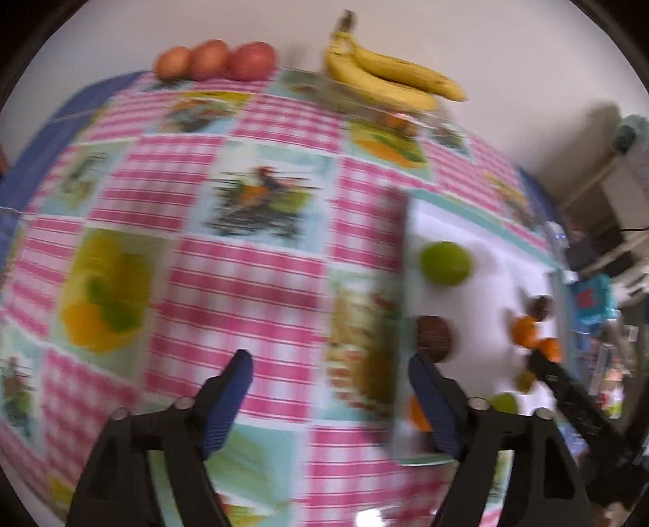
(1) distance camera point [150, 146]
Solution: The camera is 19.3 cm from point [150, 146].
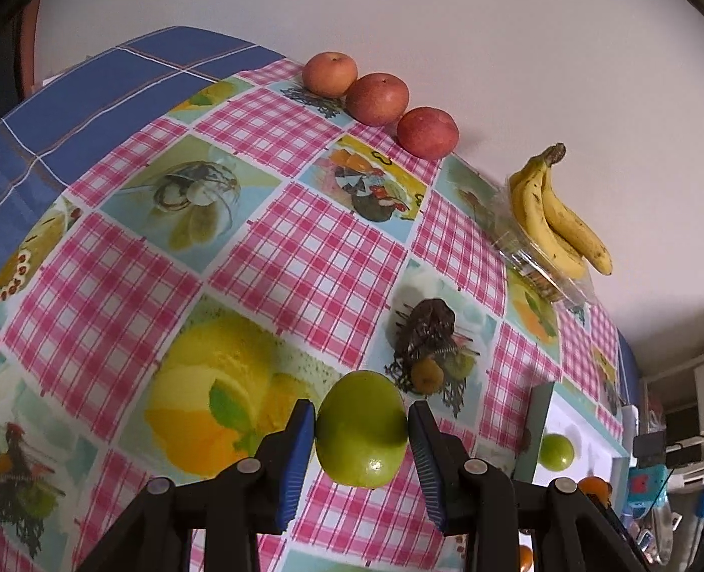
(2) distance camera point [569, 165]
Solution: The camera is 35.4 cm from point [569, 165].
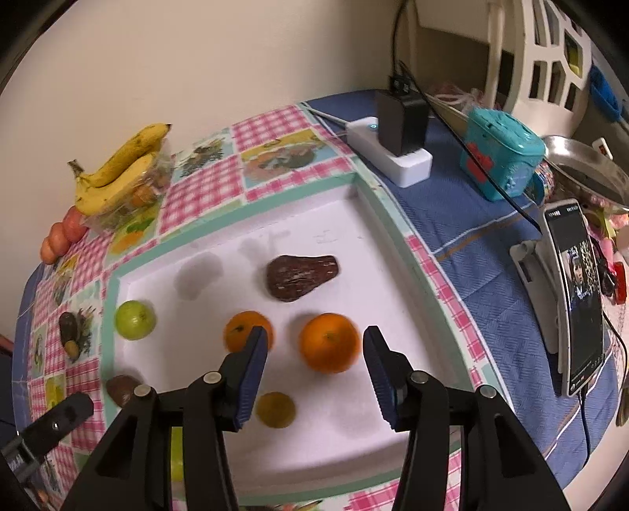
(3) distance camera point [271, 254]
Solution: The camera is 20.9 cm from point [271, 254].
